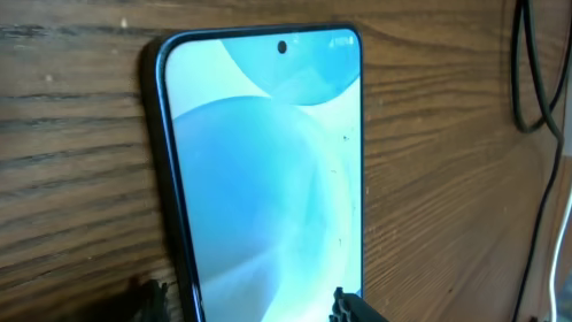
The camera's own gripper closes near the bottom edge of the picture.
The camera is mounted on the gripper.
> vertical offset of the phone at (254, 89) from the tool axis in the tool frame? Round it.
2 in up.
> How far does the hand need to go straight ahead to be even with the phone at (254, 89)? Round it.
1 in.
